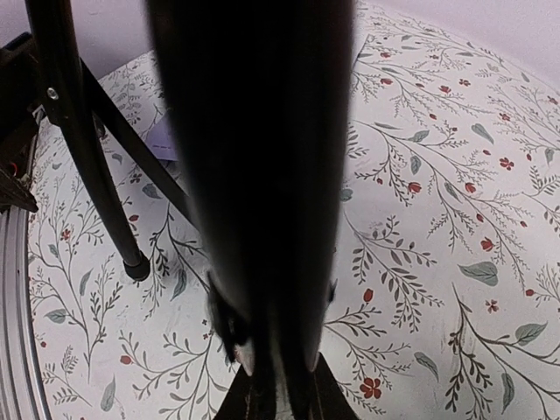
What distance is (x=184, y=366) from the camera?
7.04 inches

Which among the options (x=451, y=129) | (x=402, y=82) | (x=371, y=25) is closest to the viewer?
(x=451, y=129)

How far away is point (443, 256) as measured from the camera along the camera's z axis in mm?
195

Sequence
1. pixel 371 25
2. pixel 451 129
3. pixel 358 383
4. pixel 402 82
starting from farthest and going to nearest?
pixel 371 25 > pixel 402 82 > pixel 451 129 > pixel 358 383

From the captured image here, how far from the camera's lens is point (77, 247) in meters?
0.25

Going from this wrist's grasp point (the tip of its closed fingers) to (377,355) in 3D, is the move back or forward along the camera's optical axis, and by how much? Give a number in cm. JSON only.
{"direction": "forward", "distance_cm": 7.3}

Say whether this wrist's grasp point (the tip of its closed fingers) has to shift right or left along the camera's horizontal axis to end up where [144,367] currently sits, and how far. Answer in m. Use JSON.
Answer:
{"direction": "left", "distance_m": 0.100}

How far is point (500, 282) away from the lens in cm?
17.4

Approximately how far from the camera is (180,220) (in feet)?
0.82

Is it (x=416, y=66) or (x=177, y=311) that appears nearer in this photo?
(x=177, y=311)

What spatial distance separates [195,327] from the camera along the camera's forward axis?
0.638 ft

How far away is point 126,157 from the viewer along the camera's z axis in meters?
0.32

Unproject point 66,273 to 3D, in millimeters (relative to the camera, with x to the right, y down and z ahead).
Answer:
(-211, 64, 237)

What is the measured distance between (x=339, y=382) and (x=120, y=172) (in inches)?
11.91

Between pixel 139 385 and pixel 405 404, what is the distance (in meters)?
0.18

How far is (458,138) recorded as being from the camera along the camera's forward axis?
10.11 inches

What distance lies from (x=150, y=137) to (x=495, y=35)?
21.86 inches

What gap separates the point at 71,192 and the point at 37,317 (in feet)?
0.51

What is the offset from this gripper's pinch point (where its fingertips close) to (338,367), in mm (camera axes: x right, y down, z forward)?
(34, 47, 73)

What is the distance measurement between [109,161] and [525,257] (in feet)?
1.44

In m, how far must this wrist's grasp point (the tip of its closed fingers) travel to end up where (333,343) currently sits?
0.10

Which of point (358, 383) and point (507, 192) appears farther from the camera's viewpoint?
point (507, 192)

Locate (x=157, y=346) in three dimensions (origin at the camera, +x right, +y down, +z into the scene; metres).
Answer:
(-0.090, 0.101, 0.189)

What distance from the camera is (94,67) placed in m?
0.53

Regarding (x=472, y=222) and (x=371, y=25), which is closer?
(x=472, y=222)

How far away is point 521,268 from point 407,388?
0.13 metres

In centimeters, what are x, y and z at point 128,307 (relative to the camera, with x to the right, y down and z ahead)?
(-12.3, 8.0, 21.0)
